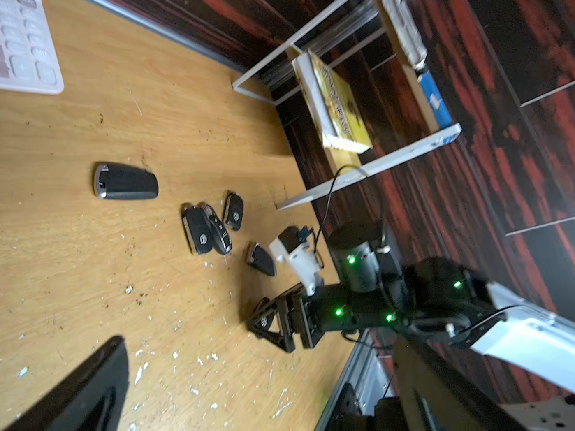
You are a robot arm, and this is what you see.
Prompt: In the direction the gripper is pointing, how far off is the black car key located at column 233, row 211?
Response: Approx. 34.9cm

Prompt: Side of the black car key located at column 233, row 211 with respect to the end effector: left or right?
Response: Left

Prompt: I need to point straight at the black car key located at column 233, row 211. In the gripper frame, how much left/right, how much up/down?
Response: Left 4.2cm; down 15.7cm

